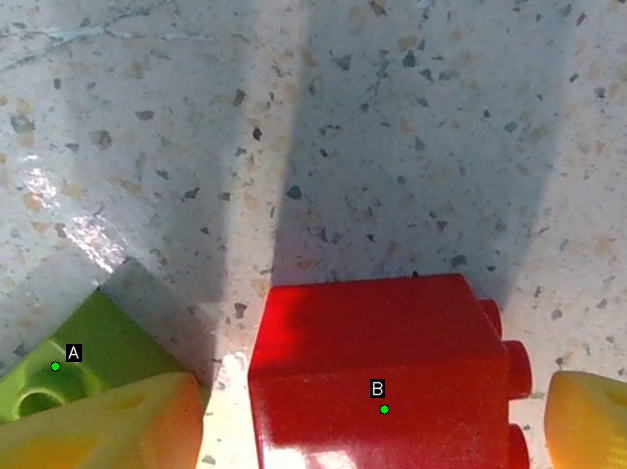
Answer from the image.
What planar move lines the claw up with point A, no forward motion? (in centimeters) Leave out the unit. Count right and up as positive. [-5.3, 0.6]
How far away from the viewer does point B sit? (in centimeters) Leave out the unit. 8.3
